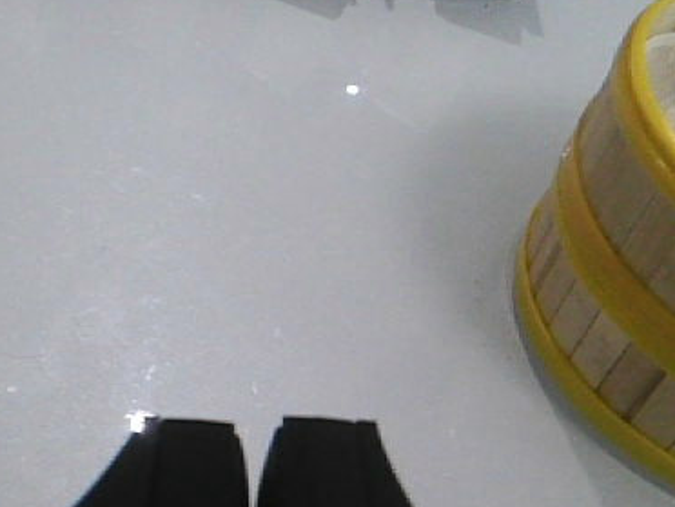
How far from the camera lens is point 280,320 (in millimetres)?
405

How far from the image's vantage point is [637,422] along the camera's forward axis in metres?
0.377

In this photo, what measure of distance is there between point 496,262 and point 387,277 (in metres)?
0.059

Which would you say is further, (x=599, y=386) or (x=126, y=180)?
(x=126, y=180)

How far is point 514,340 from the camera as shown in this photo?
1.383 ft

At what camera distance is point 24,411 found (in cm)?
34.9

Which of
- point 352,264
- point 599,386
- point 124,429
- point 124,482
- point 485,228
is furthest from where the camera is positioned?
point 485,228

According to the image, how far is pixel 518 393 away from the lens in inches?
15.81

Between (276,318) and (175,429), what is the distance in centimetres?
29.6

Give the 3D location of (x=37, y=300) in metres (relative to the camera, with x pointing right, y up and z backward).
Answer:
(-0.134, -0.021, -0.387)

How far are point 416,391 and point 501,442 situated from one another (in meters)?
0.041

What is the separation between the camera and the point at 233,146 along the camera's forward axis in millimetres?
480

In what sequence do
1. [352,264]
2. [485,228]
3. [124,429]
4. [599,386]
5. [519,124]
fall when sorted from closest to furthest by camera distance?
[124,429]
[599,386]
[352,264]
[485,228]
[519,124]

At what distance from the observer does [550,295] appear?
16.01 inches

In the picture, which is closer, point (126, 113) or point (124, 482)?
point (124, 482)

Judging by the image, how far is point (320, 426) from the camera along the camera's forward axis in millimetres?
112

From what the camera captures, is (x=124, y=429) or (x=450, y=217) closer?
(x=124, y=429)

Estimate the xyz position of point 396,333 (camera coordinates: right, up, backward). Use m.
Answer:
(0.027, -0.037, -0.412)

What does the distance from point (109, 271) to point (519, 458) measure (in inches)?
7.84

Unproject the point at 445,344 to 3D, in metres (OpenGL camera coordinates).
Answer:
(0.049, -0.042, -0.413)

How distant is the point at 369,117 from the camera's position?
1.698 feet

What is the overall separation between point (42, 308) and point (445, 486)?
18.9cm

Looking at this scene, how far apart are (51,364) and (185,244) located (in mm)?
92
